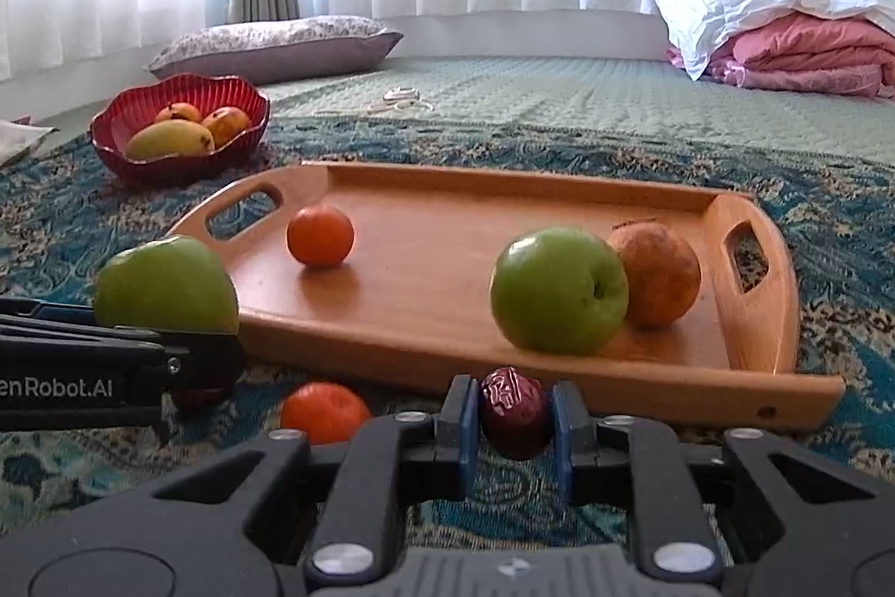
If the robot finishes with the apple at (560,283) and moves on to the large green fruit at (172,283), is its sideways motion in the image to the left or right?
Left.
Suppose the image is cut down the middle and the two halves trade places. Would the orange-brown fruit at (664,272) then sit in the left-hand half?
Yes.
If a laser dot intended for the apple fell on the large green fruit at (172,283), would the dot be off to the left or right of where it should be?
Left.
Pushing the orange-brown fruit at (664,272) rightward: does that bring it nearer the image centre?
No.
